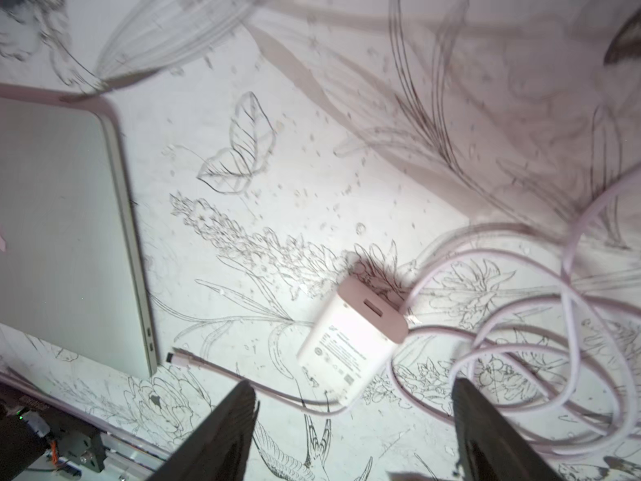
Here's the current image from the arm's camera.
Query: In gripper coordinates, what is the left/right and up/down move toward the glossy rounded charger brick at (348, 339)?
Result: left: 0.003 meters, then down: 0.027 meters
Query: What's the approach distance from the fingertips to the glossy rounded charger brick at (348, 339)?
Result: 0.053 meters
